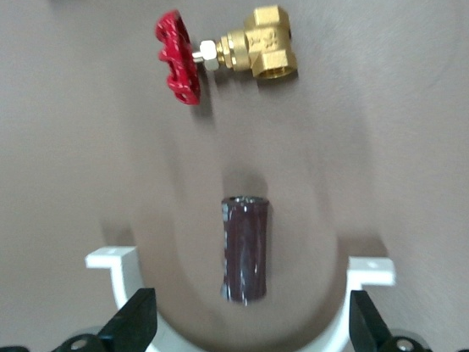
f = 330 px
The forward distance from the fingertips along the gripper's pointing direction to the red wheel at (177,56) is 2cm.
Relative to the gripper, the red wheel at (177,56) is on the left.
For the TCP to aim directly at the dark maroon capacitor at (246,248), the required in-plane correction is 1cm to the left and 2cm up.
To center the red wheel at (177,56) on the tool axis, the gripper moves 4cm to the left and 13cm up.
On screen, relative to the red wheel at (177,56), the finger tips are lower.
